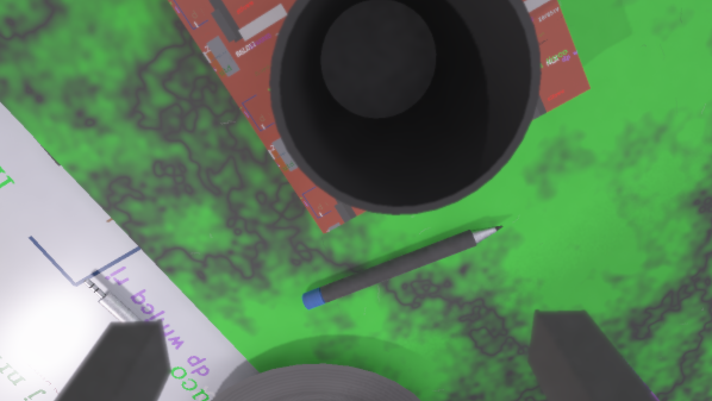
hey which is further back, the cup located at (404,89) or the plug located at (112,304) The plug.
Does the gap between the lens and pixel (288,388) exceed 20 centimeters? Yes.
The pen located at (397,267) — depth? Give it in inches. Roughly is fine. 11 inches.
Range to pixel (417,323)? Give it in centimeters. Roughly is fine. 31 centimeters.
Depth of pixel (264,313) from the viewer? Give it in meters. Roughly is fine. 0.30 meters.
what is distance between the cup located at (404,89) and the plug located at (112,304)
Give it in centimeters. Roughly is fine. 20 centimeters.
